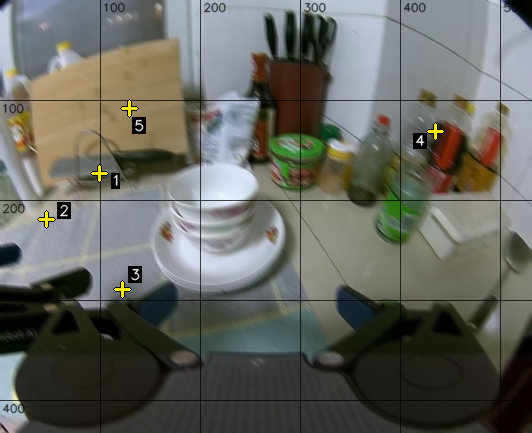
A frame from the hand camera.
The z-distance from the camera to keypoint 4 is 34.5 cm.
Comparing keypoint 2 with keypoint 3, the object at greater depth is keypoint 2.
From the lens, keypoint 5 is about 39.3 cm away.
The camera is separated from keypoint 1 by 41.7 cm.
